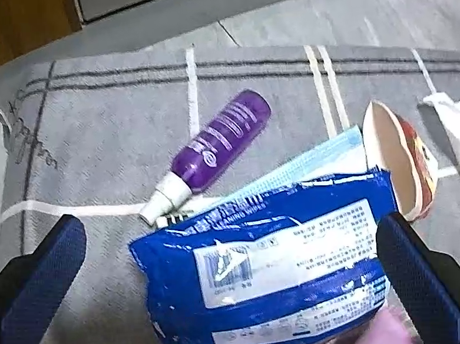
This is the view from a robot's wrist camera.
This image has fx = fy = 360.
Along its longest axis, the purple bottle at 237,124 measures 12.7 cm.
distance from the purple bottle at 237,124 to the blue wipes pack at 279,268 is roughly 11.1 cm
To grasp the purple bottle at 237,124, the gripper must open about 3.2 cm.
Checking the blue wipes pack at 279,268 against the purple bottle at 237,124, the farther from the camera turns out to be the purple bottle.
